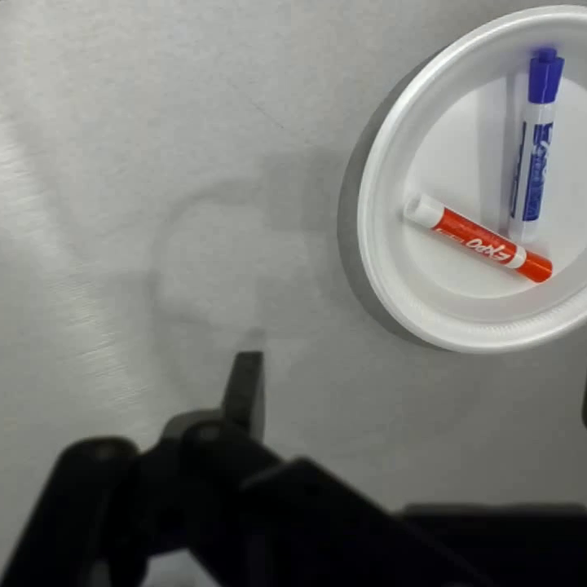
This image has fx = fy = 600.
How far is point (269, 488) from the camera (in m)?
0.092
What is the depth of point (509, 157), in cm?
38.8
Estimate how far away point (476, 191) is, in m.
0.395
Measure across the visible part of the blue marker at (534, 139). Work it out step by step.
Physical size ≈ 12.2 cm
Endpoints: (519, 241), (549, 47)
Apparent size = √((549 − 519)² + (241 − 47)²) = 196 px
